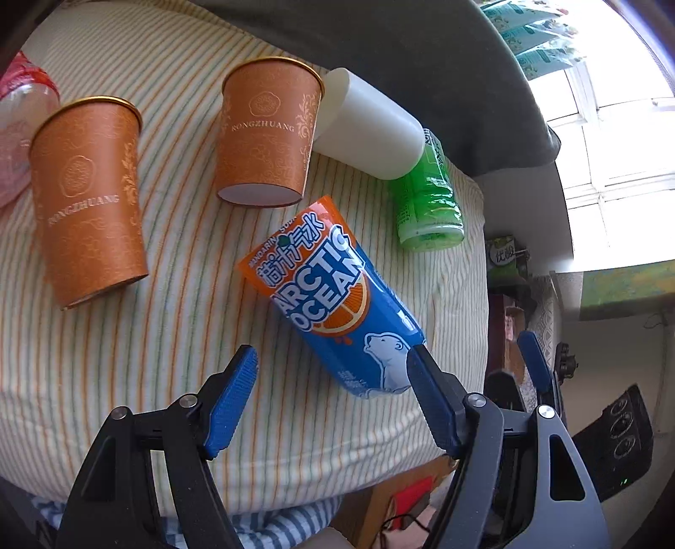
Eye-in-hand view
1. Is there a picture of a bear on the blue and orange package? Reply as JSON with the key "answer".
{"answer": "yes"}
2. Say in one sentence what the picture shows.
A gripper is held over a striped cloth surface scattered with cups and drink containers.
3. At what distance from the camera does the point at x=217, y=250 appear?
150 mm.
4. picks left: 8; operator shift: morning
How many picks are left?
There are 8 picks left.
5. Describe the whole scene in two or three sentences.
Several drink containers and cups rest on a striped fabric surface, including two orange-brown paper cups, a white cylinder, a green container and a blue and orange drink package. Two dark gripper fingers with blue pads reach in from the bottom of the view. A grey padded shape and a bright window are in the background.
